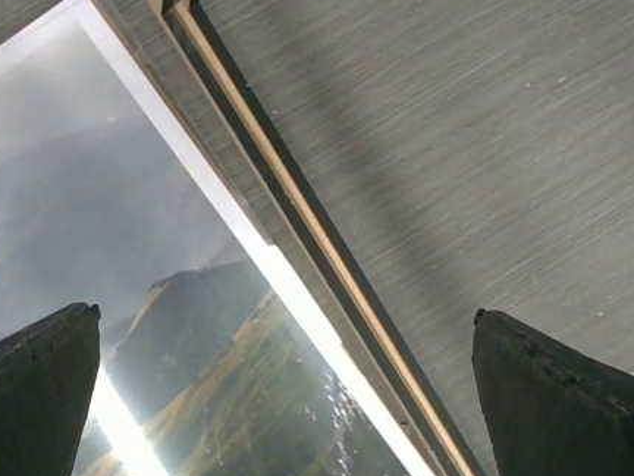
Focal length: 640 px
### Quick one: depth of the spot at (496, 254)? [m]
0.393 metres

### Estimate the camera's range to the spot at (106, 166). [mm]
346 millimetres

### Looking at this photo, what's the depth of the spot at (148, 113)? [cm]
34.7 centimetres

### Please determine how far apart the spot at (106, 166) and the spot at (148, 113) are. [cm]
3.7 centimetres

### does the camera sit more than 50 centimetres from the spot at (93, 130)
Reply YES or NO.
NO

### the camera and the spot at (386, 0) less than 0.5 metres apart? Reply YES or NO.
YES

